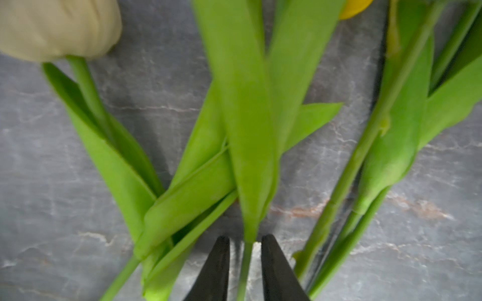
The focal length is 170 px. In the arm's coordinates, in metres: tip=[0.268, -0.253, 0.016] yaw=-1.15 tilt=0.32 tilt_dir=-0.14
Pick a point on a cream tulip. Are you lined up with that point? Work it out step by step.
Cream tulip: at (57, 26)
Where the gripper would land: (243, 243)
Offset right in the picture ≈ -0.056 m
Offset up in the picture ≈ 0.091 m
Picture right, in the arm's axes = (cos(yaw), sin(yaw)) = (cos(-1.15), sin(-1.15)) = (0.408, -0.913)
Picture up, in the arm's axes = (-sin(yaw), cos(yaw)) = (0.913, 0.408)
Move = offset right · picture right + offset up · picture up = -0.056 · (0.408, -0.913) + 0.091 · (0.913, 0.408) = (0.060, 0.088) m
New position = tip + move = (0.268, -0.253) + (0.060, 0.088) = (0.328, -0.165) m
Distance to move = √(0.060² + 0.088²) = 0.107 m
Lined up (within 0.02 m)? 0.107 ≥ 0.02, so no
